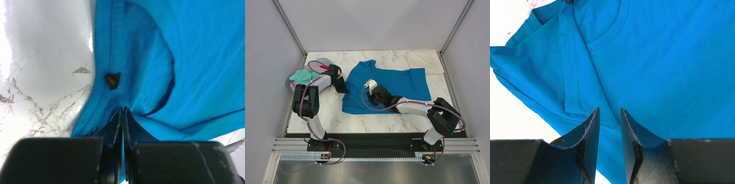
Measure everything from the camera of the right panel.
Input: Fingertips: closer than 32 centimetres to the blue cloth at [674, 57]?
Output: Yep.
